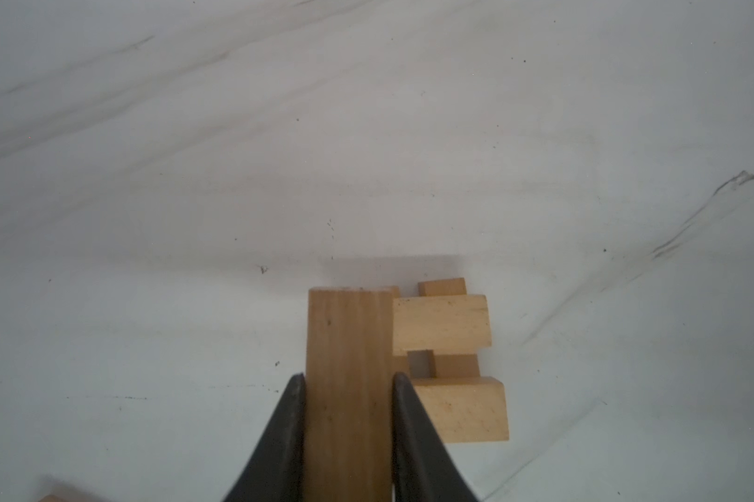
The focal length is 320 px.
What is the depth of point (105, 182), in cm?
20.7
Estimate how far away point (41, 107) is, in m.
0.217
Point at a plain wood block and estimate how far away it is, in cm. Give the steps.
Position in the image: (349, 314)
Edges: (306, 394), (391, 395)
Size in the image = sqrt((391 - 306)^2 + (395 - 394)^2) = 85 px
Physical size: about 2.2 cm
Distance from the camera = focal length * physical size / size in the image = 320 * 2.2 / 85 = 8.3 cm
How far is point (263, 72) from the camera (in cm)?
22.6
